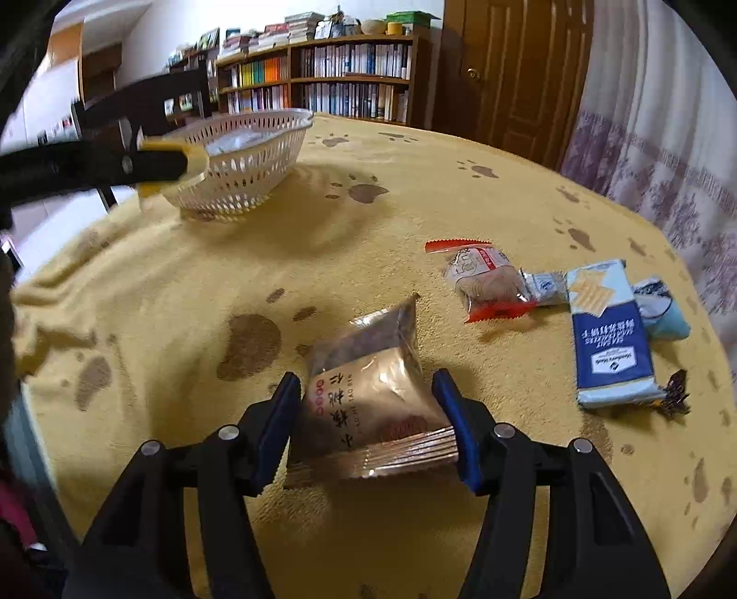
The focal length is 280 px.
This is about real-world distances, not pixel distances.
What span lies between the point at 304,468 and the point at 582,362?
16.2 cm

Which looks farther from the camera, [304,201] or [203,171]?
[304,201]

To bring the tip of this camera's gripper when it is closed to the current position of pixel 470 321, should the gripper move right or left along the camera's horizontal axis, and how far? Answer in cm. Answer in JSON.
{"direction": "right", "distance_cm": 5.9}

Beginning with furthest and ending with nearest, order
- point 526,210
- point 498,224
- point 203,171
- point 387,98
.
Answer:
1. point 387,98
2. point 526,210
3. point 498,224
4. point 203,171

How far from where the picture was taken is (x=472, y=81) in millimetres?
1116

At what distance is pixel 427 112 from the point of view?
134.1cm

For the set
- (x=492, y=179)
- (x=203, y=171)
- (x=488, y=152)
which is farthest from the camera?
(x=488, y=152)

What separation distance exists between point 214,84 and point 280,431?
2.687m

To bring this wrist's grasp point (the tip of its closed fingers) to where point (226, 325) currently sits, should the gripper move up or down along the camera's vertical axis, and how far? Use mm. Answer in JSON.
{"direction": "up", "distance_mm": 24}

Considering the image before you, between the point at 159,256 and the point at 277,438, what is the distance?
0.202 m

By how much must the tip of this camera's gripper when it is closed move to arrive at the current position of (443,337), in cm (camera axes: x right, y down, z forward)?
(4.3, -1.7, 3.0)

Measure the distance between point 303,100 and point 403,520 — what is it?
6.633 feet

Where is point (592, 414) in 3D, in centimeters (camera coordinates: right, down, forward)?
(13.6, 6.6, 12.1)

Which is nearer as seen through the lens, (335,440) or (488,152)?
(335,440)

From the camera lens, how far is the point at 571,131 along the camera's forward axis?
1009 millimetres

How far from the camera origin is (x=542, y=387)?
13.6 centimetres

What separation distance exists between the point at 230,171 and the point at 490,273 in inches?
7.97

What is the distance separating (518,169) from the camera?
1.222 ft

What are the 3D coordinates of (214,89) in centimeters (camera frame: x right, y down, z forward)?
(-127.3, -179.5, 159.3)

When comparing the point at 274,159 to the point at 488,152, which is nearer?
the point at 274,159

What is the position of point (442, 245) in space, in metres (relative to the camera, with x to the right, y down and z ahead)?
(0.053, -0.041, 0.190)

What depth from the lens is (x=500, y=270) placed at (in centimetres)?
16.4

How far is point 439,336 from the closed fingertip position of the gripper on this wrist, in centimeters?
5.4

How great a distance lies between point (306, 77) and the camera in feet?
4.383

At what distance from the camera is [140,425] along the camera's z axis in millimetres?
107

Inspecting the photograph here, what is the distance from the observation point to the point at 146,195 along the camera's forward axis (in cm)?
10.7

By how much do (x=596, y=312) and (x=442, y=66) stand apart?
5.483 ft
